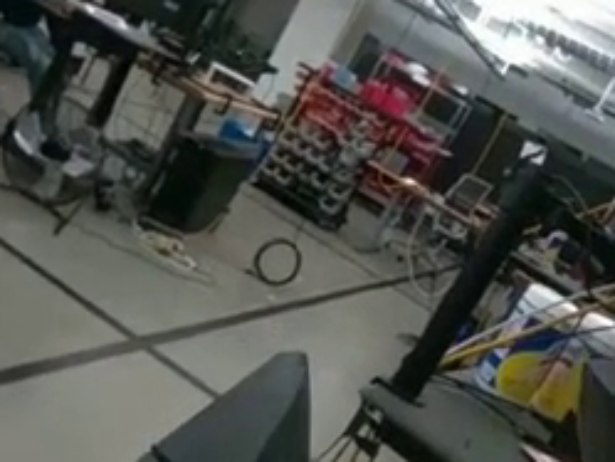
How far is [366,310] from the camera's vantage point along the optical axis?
4.948m

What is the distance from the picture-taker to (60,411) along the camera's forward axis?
2542mm

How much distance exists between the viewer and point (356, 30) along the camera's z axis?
563.4cm

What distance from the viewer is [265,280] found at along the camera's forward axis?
15.180 ft

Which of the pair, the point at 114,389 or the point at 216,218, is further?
the point at 216,218

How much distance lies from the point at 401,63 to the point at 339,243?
4.577ft

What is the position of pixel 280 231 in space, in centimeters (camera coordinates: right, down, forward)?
(-17.4, 0.2, 563.2)

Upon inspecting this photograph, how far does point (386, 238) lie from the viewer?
5856mm

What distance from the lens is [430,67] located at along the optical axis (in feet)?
18.217

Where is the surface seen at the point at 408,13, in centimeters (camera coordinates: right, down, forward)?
(71.1, -150.0, 552.9)

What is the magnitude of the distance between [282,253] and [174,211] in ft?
2.951

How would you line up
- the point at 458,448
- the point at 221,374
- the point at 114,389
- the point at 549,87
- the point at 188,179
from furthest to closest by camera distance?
the point at 549,87 → the point at 188,179 → the point at 221,374 → the point at 114,389 → the point at 458,448

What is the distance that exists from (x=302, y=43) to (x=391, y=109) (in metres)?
0.780

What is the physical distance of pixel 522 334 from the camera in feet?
4.543

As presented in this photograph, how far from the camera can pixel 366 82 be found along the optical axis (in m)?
5.656

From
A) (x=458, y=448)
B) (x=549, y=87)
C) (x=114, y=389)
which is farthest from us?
(x=549, y=87)

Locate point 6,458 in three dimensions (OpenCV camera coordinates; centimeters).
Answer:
(-80.6, 61.4, 222.1)

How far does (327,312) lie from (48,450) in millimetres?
2373

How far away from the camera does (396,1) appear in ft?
18.166

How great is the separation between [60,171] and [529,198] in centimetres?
317.5

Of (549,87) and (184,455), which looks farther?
(549,87)

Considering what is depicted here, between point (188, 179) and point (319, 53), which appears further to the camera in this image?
point (319, 53)

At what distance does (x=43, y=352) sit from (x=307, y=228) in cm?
329.9
